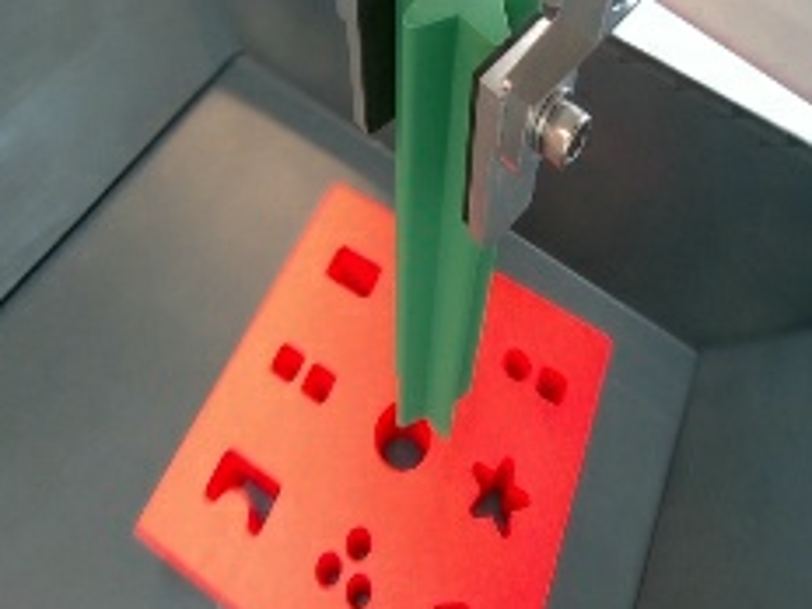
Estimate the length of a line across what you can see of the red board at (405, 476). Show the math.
Real size ~ 22.6 cm
Edges: (225, 374), (554, 561)
Size in pixels = sqrt((554 - 225)**2 + (561 - 374)**2) = 378 px
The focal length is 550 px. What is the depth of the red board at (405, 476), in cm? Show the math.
Depth = focal length * real size / size in pixels = 550 * 22.6 / 378 = 32.9 cm
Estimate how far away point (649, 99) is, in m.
0.369
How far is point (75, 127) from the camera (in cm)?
46.7
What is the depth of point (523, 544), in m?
0.326
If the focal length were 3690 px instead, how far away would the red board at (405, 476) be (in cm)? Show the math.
Depth = focal length * real size / size in pixels = 3690 * 22.6 / 378 = 220.6 cm
